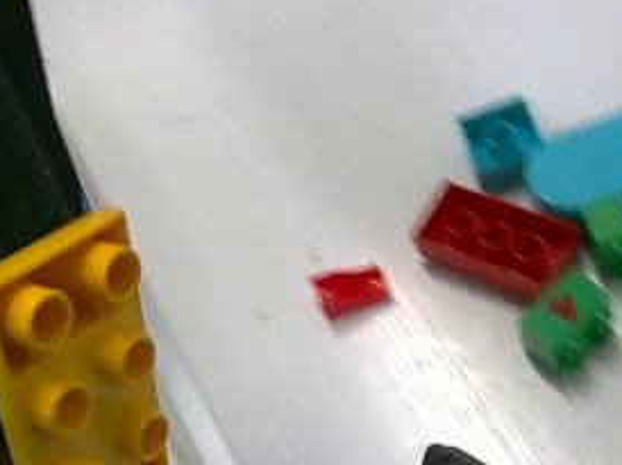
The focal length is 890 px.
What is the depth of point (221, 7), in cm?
53.1
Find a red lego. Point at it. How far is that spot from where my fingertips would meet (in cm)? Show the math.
Where the fingertips would meet: at (161, 464), depth: about 14.9 cm
Red lego: at (482, 237), depth: about 38.8 cm
Forward = object depth - fingertip depth = 38.8 - 14.9 = 23.9 cm
Right of the fingertips: about 13.0 cm
Down from the fingertips: about -6.8 cm
Distance = sqrt(forward^2 + right^2 + down^2) = sqrt(23.9^2 + 13.0^2 + (-6.8)^2) = 28.0 cm
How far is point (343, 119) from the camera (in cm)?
46.4
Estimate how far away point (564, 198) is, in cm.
36.7
